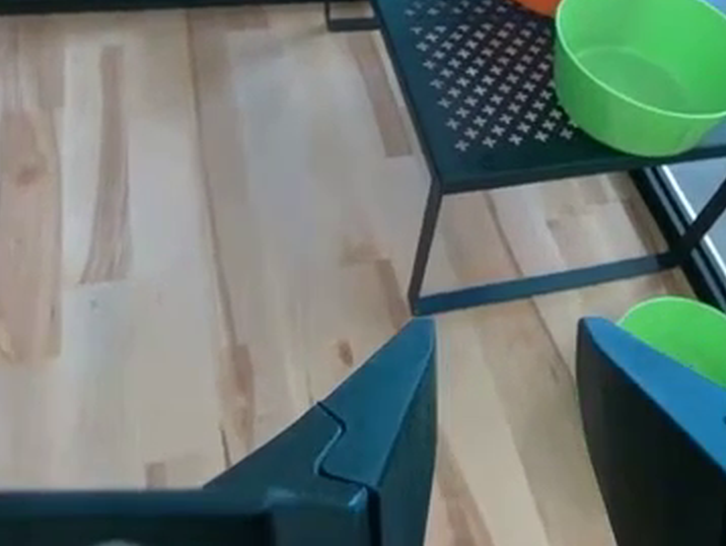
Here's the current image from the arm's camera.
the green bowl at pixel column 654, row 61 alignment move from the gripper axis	11.3 cm right and 1.5 cm up
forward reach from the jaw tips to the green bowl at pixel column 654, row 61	34.0 cm
